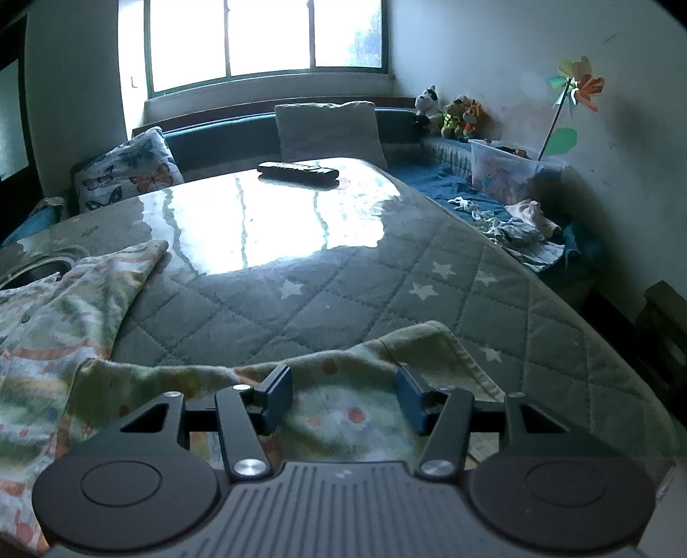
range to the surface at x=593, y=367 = 165 millimetres
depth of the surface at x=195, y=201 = 445 millimetres
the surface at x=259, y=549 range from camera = 36 millimetres
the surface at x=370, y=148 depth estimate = 1722 millimetres
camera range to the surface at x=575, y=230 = 992 millimetres
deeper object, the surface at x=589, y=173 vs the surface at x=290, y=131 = The surface at x=290, y=131
